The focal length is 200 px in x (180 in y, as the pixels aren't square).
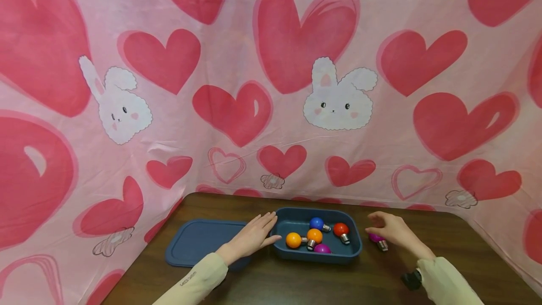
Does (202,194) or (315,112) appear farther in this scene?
(202,194)

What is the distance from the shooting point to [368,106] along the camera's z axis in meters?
0.502

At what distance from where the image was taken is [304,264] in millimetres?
526

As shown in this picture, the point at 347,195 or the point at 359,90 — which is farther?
the point at 347,195

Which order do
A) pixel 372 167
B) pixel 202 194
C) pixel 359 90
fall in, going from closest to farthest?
pixel 359 90 → pixel 372 167 → pixel 202 194

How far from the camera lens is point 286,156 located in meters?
0.630

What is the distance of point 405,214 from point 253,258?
23.35 inches

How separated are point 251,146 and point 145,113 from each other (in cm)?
30.4

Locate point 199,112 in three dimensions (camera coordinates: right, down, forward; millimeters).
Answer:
(-214, -131, 584)

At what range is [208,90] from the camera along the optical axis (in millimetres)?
546

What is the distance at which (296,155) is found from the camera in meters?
0.629

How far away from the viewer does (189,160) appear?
65.8cm

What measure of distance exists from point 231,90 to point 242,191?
1.347ft

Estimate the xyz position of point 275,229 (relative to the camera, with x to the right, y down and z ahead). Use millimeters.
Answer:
(12, 274, 619)

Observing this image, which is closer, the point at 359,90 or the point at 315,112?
the point at 359,90

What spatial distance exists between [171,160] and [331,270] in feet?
1.859

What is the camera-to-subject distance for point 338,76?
0.489 m

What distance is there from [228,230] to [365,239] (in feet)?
1.392

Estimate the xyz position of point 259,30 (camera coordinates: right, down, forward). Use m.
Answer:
(-0.029, -0.326, 0.474)

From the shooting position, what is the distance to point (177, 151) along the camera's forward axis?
59.1 cm

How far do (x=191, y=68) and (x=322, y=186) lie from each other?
55.6cm

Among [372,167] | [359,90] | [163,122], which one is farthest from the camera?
[372,167]

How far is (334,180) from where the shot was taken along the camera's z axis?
25.92 inches
